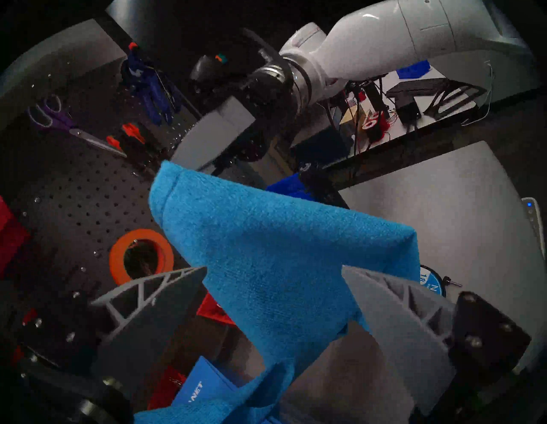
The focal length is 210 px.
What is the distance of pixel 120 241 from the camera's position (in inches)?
13.24

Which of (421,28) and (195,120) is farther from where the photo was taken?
(195,120)

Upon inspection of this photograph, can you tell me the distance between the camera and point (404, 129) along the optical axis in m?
0.670

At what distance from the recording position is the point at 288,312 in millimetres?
157

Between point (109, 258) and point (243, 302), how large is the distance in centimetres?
36.0

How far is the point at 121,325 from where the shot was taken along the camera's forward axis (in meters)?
0.054

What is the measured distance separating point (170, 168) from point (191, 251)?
0.188ft

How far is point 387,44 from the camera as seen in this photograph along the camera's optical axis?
0.618ft

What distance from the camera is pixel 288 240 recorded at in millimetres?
137

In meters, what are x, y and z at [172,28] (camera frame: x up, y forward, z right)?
(0.335, 0.311, -0.182)

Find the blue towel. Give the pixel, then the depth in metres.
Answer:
[281,252], 0.142 metres

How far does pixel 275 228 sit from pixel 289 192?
0.525m

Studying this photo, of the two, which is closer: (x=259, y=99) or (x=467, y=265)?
(x=259, y=99)

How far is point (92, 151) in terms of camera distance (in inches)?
14.79

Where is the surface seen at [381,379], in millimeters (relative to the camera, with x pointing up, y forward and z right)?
(-251, 266, 165)

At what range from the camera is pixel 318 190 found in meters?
0.484

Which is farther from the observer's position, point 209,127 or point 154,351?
point 209,127

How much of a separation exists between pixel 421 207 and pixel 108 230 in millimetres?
665
